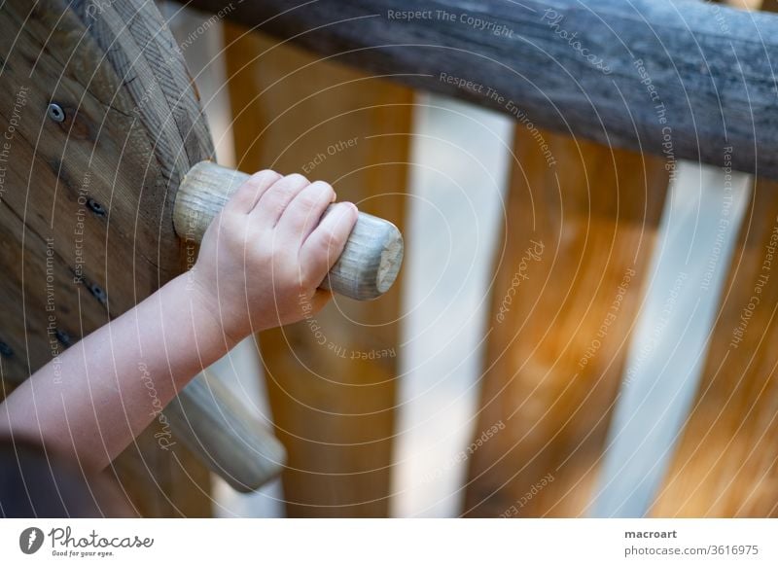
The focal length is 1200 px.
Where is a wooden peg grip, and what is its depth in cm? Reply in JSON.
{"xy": [348, 270], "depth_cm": 51.4}
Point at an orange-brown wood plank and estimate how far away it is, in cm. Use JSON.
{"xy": [343, 335], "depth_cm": 108.8}
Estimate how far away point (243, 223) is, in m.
0.527
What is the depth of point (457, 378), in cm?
116.9
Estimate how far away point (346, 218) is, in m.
0.512
